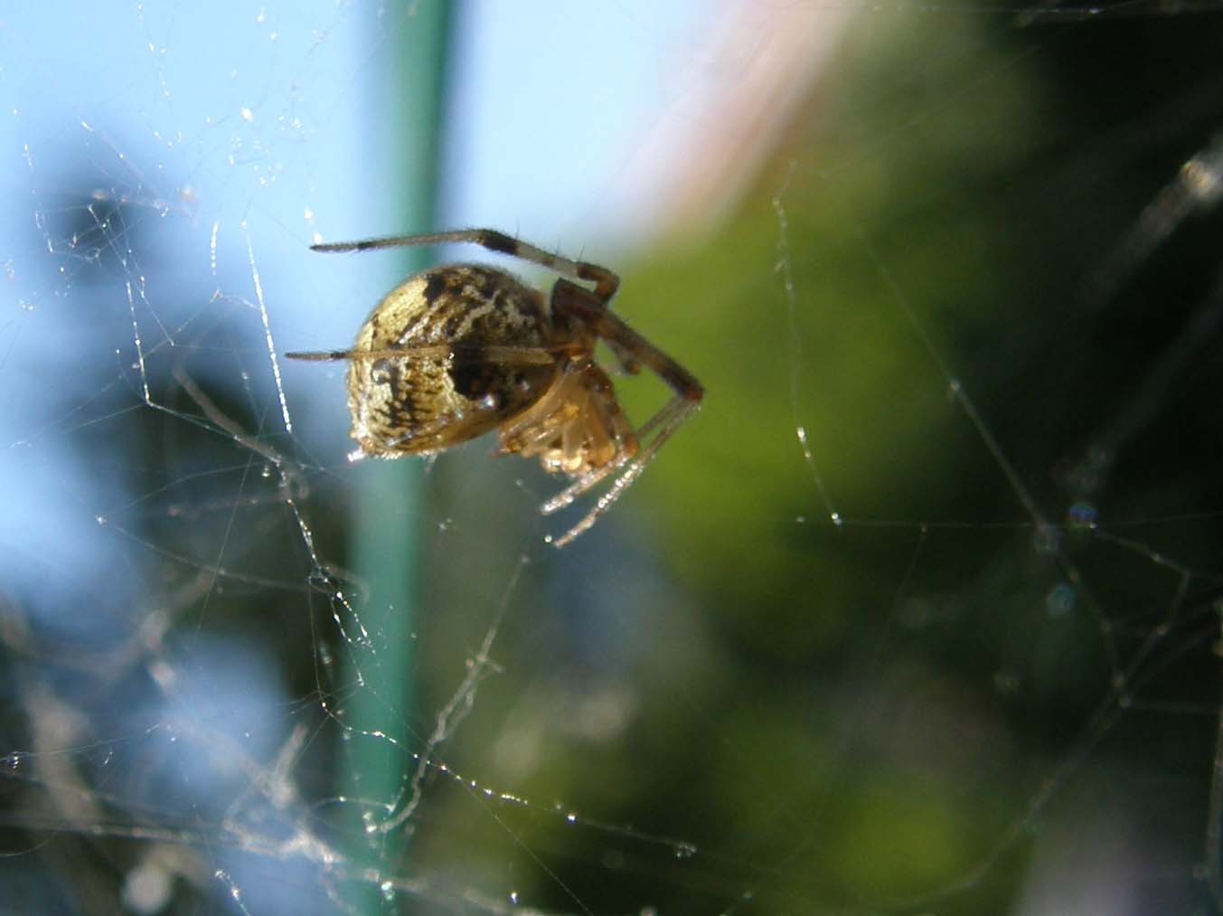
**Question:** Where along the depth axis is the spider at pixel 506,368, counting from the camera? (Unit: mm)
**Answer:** 44 millimeters

